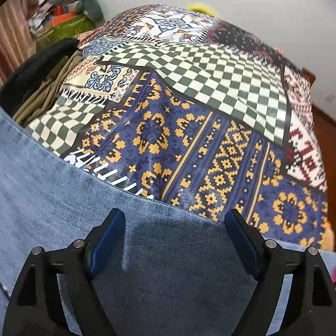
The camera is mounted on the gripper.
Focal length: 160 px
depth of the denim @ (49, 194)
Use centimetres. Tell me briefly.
Roughly 11.3 cm from the viewpoint.
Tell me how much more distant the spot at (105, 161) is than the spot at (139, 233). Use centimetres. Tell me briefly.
By about 2.4 cm.
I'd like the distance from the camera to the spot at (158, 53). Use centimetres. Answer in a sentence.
It's roughly 18.3 cm from the lens.
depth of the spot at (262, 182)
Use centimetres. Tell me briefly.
12.7 cm.
